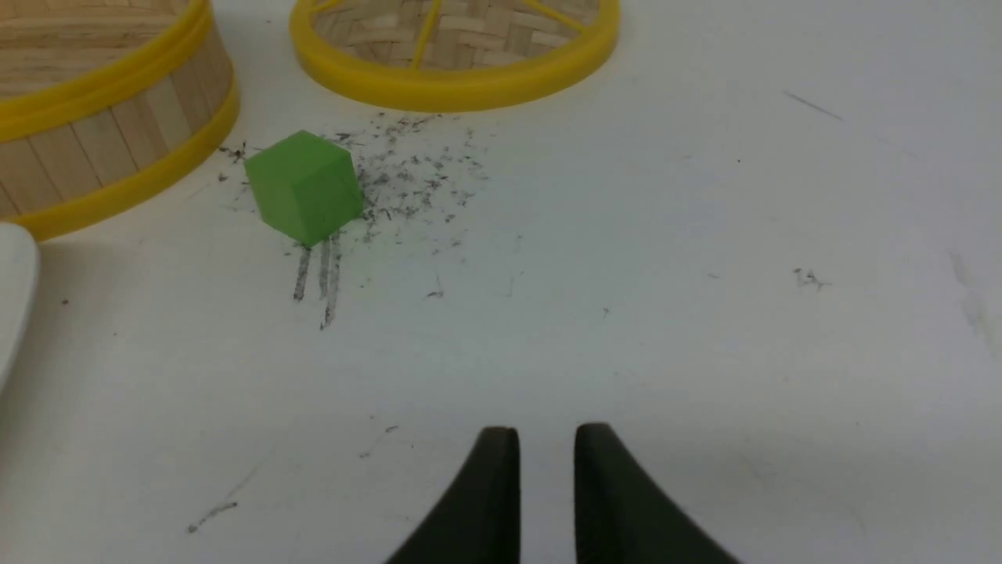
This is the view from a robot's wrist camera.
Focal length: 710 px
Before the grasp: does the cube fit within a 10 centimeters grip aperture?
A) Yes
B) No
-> A) Yes
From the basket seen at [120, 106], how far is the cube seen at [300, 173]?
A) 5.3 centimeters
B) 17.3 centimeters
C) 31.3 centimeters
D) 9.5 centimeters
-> D) 9.5 centimeters
